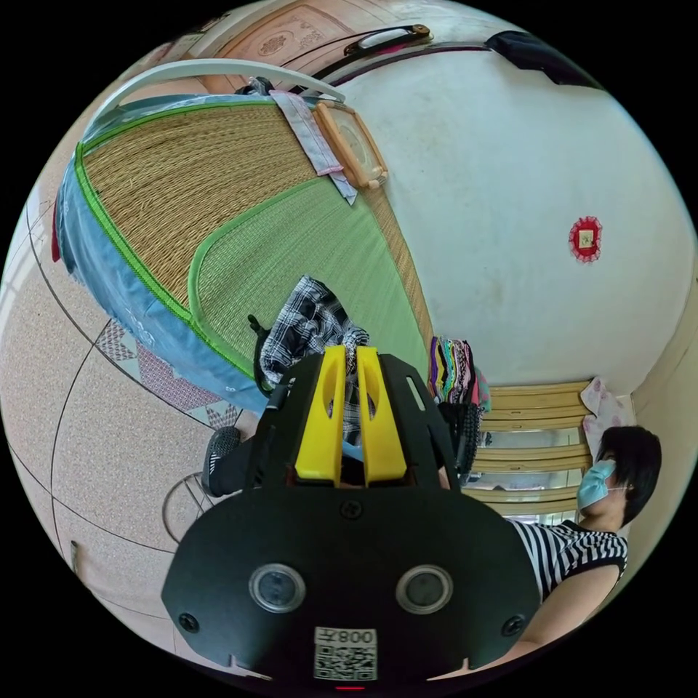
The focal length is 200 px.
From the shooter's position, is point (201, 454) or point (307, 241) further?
point (201, 454)

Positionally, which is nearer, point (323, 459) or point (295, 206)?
point (323, 459)

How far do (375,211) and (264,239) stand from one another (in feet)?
1.91

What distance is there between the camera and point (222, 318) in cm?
23.4

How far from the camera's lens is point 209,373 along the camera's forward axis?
0.835 feet

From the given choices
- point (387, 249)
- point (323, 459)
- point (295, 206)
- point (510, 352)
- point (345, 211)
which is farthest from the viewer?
point (510, 352)

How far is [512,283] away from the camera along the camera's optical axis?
0.89 meters

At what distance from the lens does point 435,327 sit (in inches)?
54.00

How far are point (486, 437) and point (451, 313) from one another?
1126 mm

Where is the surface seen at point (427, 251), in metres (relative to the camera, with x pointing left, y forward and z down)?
(-0.385, 0.950, -0.538)

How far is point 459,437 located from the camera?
3.126 ft

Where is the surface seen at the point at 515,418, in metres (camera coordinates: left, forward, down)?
(-1.406, 1.390, 0.550)

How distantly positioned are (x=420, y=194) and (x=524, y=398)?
70.59 inches

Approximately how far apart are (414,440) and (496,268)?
46.72 inches

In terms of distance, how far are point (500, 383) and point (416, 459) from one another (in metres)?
2.10

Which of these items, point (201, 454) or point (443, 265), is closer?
point (201, 454)

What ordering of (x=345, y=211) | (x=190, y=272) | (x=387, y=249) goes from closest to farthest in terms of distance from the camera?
1. (x=190, y=272)
2. (x=345, y=211)
3. (x=387, y=249)

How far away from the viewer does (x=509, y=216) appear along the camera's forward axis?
2.078 ft

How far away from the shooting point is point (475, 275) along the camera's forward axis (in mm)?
955

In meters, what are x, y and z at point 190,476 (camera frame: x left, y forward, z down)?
(0.598, 0.531, 0.449)

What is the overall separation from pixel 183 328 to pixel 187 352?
0.133ft

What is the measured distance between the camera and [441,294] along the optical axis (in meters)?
1.13

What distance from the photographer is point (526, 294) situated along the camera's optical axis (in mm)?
898
